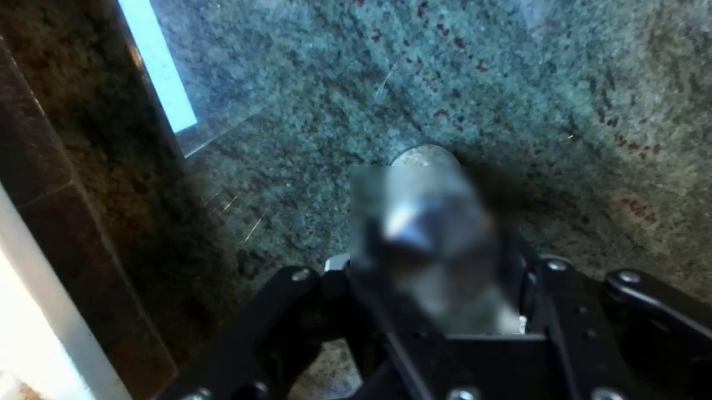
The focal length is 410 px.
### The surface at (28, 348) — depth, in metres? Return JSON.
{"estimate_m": 0.191}

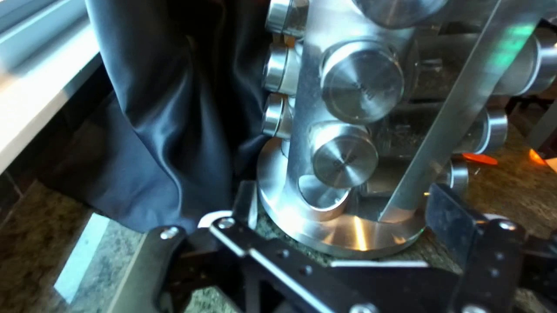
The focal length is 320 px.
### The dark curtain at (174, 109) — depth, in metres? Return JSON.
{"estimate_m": 0.320}

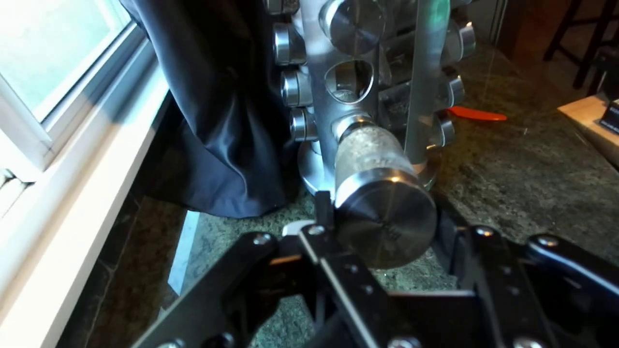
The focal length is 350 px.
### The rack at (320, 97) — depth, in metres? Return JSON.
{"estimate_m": 0.380}

